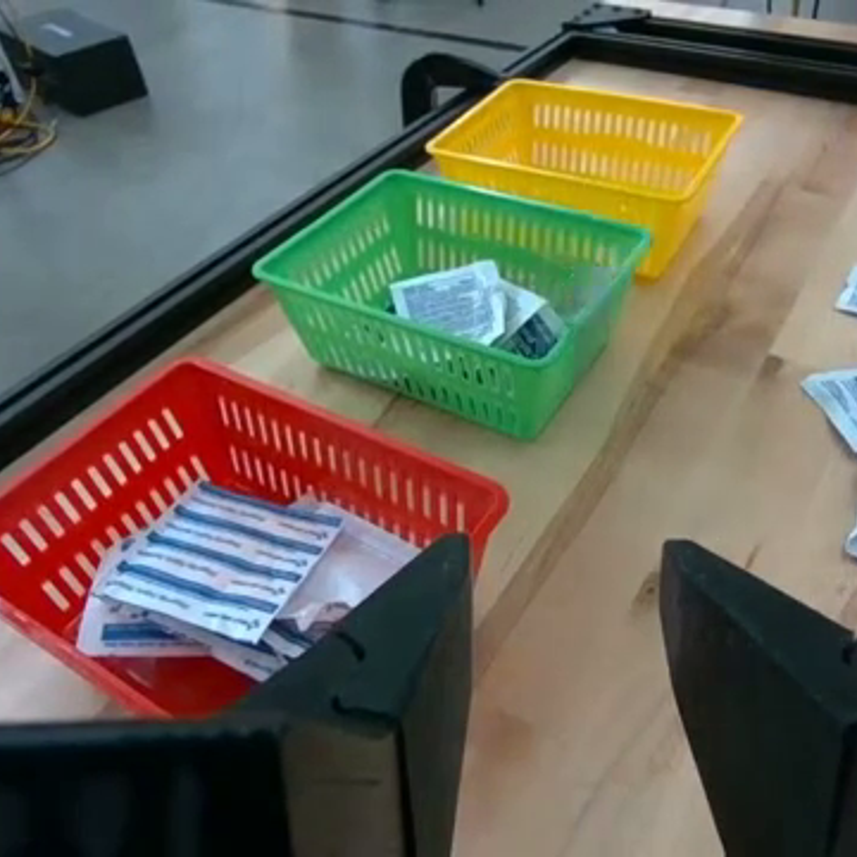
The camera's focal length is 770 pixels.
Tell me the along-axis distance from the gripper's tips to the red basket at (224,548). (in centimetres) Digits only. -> 13.9
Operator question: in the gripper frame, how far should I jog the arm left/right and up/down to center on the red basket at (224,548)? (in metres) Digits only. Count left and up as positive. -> [0.107, -0.072]
